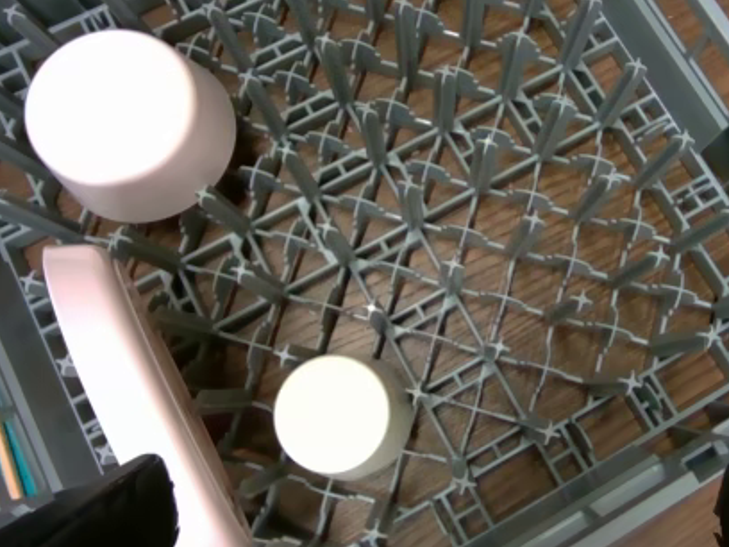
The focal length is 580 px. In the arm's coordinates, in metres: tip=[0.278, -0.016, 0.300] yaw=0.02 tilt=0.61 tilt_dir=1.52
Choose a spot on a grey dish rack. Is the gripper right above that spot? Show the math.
Grey dish rack: pixel (644, 267)
Where the gripper would land: (427, 411)
Error right in the picture ≈ 0.139 m
Error up in the picture ≈ 0.093 m
Picture right, in the arm's axes = (cos(yaw), sin(yaw)) = (cos(0.02), sin(0.02)) = (1.000, 0.020)
Picture up, in the arm's axes = (-sin(yaw), cos(yaw)) = (-0.020, 1.000)
Move = error right × picture right + error up × picture up = 0.139 × (1.000, 0.020) + 0.093 × (-0.020, 1.000) = (0.137, 0.096) m
Target = tip + move = (0.278, -0.016) + (0.137, 0.096) = (0.415, 0.080) m
Distance to move = √(0.137² + 0.096²) = 0.167 m
Lined up (within 0.02 m)? 0.167 ≥ 0.02, so no
